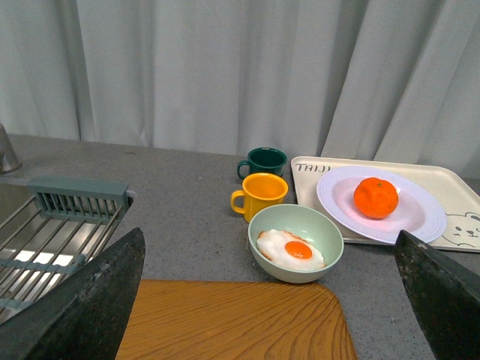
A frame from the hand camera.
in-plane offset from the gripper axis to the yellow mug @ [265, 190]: right by 3.7 cm and down by 20.9 cm
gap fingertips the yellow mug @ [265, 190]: 43.2 cm
